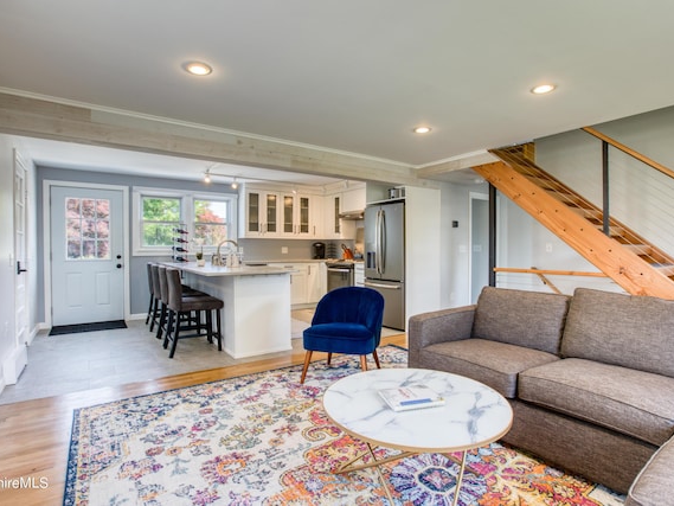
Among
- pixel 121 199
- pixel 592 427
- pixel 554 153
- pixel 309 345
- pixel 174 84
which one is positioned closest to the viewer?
pixel 592 427

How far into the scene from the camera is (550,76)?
8.50 ft

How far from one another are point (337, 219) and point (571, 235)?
14.2ft

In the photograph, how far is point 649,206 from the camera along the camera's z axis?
398 centimetres

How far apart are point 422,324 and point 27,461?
98.9 inches

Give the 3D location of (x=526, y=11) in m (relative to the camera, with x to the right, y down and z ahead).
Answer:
(0.94, -1.19, 1.87)

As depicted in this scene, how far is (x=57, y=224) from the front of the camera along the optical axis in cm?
565

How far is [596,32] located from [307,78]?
1.70 metres

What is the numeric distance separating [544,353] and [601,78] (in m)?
1.94

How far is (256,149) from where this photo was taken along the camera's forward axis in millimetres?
3914

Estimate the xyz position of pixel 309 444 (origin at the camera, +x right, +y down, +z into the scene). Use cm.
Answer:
(-16, 114, 224)

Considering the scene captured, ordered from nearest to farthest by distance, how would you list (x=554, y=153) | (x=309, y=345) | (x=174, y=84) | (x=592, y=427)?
(x=592, y=427), (x=174, y=84), (x=309, y=345), (x=554, y=153)

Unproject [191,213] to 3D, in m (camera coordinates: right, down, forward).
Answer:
(-2.56, -0.69, 6.64)

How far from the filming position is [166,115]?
3292mm

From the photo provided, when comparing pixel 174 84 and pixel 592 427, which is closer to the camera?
pixel 592 427

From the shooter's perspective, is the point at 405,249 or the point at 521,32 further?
the point at 405,249

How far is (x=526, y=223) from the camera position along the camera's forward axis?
5.09m

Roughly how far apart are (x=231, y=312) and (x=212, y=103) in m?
2.09

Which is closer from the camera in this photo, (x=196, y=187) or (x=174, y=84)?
(x=174, y=84)

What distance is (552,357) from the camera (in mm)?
2462

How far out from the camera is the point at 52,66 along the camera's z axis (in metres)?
2.43

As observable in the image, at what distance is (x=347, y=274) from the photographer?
6.68 meters

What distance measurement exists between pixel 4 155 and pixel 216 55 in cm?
250
